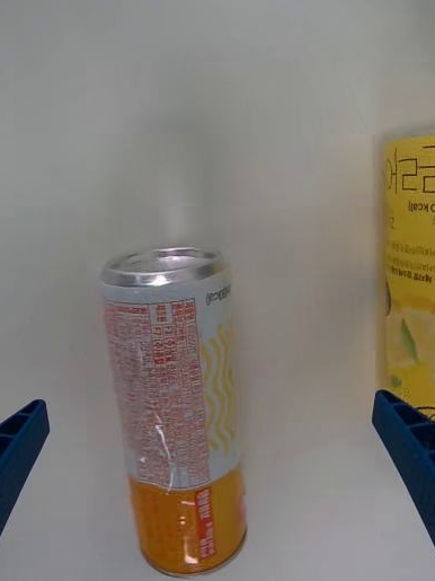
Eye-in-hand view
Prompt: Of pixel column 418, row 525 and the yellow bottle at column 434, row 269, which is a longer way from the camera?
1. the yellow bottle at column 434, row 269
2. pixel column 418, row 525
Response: 2

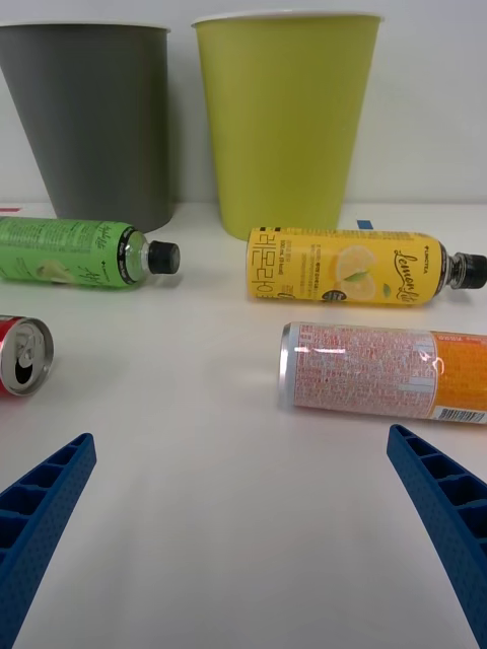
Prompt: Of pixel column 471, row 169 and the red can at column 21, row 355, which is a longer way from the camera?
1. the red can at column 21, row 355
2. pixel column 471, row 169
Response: 2

